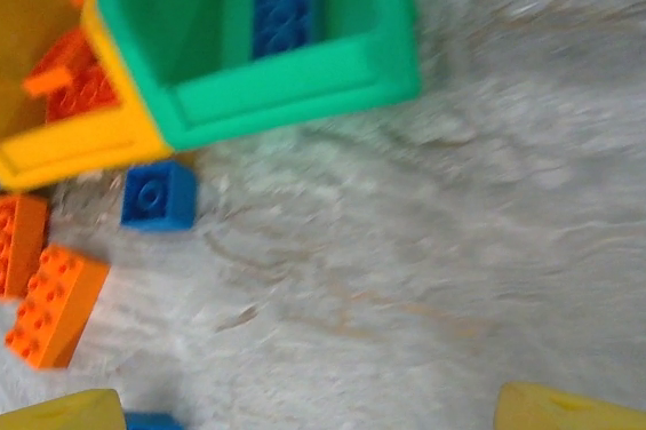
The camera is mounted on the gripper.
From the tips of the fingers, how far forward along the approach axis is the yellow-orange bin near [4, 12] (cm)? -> I'd say 22.6 cm.
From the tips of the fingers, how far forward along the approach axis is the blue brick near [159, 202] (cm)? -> I'd say 14.2 cm.
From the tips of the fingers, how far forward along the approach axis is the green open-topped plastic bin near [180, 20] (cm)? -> I'd say 17.3 cm.
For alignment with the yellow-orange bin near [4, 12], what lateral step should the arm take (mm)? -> Probably 179 mm left.
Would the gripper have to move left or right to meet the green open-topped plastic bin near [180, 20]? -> Left, judging by the image.
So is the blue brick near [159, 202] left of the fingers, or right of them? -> left
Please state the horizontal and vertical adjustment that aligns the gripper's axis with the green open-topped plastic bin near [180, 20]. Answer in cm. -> The gripper should go 6.1 cm left and 7.6 cm up.
